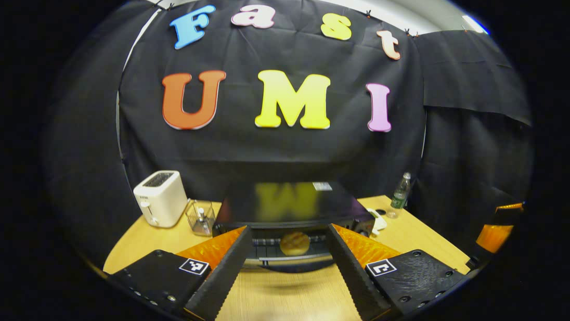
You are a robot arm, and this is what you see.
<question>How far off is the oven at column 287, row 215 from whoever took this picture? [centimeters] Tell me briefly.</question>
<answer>In camera coordinates, the oven at column 287, row 215 has a depth of 28.9 cm.</answer>
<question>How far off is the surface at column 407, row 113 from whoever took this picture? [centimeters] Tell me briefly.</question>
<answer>In camera coordinates, the surface at column 407, row 113 has a depth of 71.5 cm.</answer>
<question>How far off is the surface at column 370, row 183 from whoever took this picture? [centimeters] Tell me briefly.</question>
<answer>In camera coordinates, the surface at column 370, row 183 has a depth of 78.8 cm.</answer>
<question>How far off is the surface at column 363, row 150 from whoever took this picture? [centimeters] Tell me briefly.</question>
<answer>In camera coordinates, the surface at column 363, row 150 has a depth of 74.2 cm.</answer>
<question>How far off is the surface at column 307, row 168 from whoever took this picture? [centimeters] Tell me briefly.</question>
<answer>In camera coordinates, the surface at column 307, row 168 has a depth of 72.1 cm.</answer>
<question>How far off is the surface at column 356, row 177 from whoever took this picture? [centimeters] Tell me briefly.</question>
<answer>In camera coordinates, the surface at column 356, row 177 has a depth of 76.8 cm.</answer>
